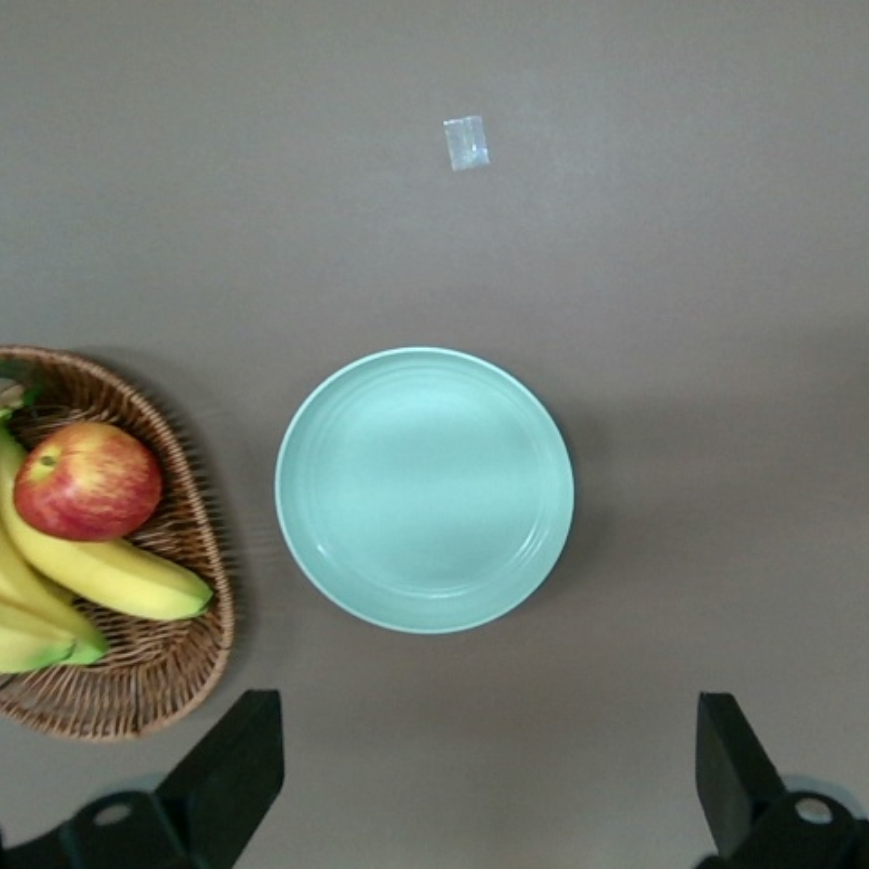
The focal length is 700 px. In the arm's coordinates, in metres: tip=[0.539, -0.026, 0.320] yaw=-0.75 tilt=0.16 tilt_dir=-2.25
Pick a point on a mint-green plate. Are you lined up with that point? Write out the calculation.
Mint-green plate: at (428, 480)
Going straight down, the gripper lands at: (514, 419)
Error right in the image ≈ -0.060 m
Error up in the image ≈ -0.042 m
Image right, in the arm's axes = (cos(yaw), sin(yaw)) = (cos(-0.75), sin(-0.75)) = (0.732, -0.682)
Image up, in the arm's axes = (-sin(yaw), cos(yaw)) = (0.682, 0.732)
Move = error right · image right + error up · image up = -0.060 · (0.732, -0.682) + (-0.042) · (0.682, 0.732) = (-0.073, 0.010) m
Goal = tip + move = (0.539, -0.026) + (-0.073, 0.010) = (0.466, -0.016) m
Distance to move = √((-0.073)² + 0.010²) = 0.074 m
Lined up (within 0.02 m)? 0.074 ≥ 0.02, so no
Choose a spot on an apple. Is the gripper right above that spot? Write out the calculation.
Apple: at (89, 480)
Going straight down, the gripper lands at: (514, 419)
Error right in the image ≈ -0.248 m
Error up in the image ≈ -0.016 m
Image right, in the arm's axes = (cos(yaw), sin(yaw)) = (cos(-0.75), sin(-0.75)) = (0.732, -0.682)
Image up, in the arm's axes = (-sin(yaw), cos(yaw)) = (0.682, 0.732)
Move = error right · image right + error up · image up = -0.248 · (0.732, -0.682) + (-0.016) · (0.682, 0.732) = (-0.192, 0.157) m
Goal = tip + move = (0.539, -0.026) + (-0.192, 0.157) = (0.347, 0.131) m
Distance to move = √((-0.192)² + 0.157²) = 0.248 m
Lined up (within 0.02 m)? 0.248 ≥ 0.02, so no
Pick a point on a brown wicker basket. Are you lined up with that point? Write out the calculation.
Brown wicker basket: at (162, 668)
Going straight down, the gripper lands at: (514, 419)
Error right in the image ≈ -0.260 m
Error up in the image ≈ -0.177 m
Image right, in the arm's axes = (cos(yaw), sin(yaw)) = (cos(-0.75), sin(-0.75)) = (0.732, -0.682)
Image up, in the arm's axes = (-sin(yaw), cos(yaw)) = (0.682, 0.732)
Move = error right · image right + error up · image up = -0.260 · (0.732, -0.682) + (-0.177) · (0.682, 0.732) = (-0.311, 0.048) m
Goal = tip + move = (0.539, -0.026) + (-0.311, 0.048) = (0.228, 0.022) m
Distance to move = √((-0.311)² + 0.048²) = 0.315 m
Lined up (within 0.02 m)? 0.315 ≥ 0.02, so no
